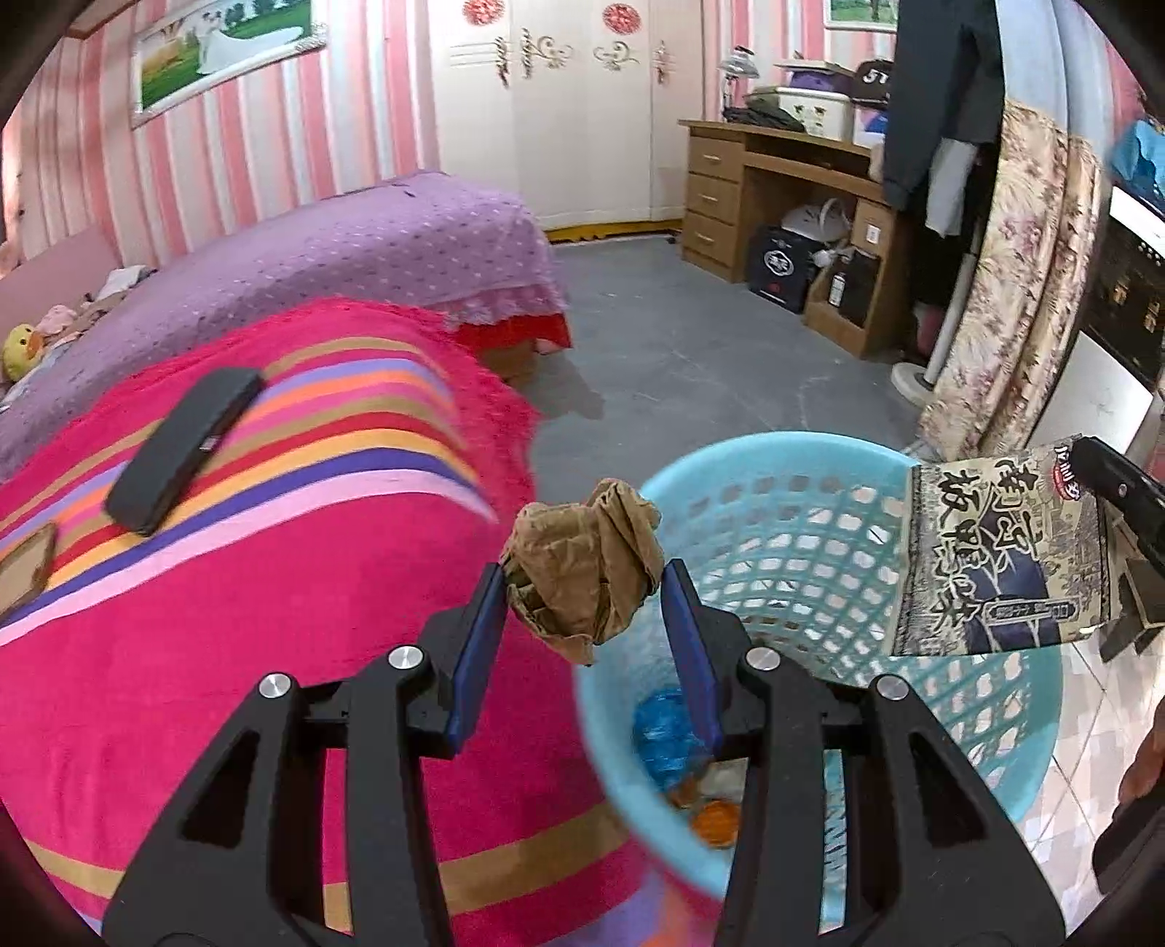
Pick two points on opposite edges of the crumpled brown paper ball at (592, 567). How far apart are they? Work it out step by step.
Actual span ≈ 3.9 cm
Opposite edges: (520, 510), (641, 606)
Span in pixels = √((641 - 520)² + (606 - 510)²) = 154 px
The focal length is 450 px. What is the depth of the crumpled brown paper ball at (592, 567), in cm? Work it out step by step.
Distance from the camera = focal length · actual span / span in pixels = 450 · 3.9 / 154 = 11.4 cm
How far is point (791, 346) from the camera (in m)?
1.395
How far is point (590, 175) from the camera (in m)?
2.115
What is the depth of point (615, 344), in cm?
137.7
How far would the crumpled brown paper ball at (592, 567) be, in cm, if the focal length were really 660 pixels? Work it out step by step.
Distance from the camera = focal length · actual span / span in pixels = 660 · 3.9 / 154 = 16.7 cm
